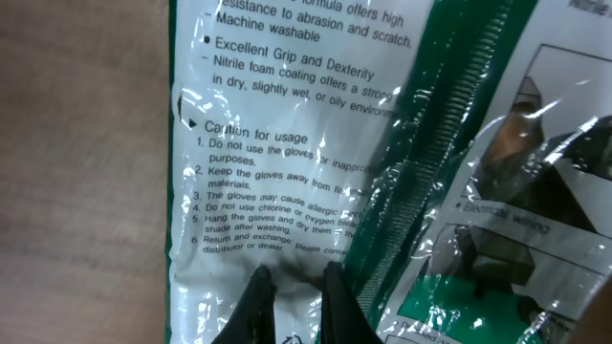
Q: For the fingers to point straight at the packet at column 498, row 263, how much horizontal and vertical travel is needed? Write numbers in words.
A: six centimetres right and zero centimetres up
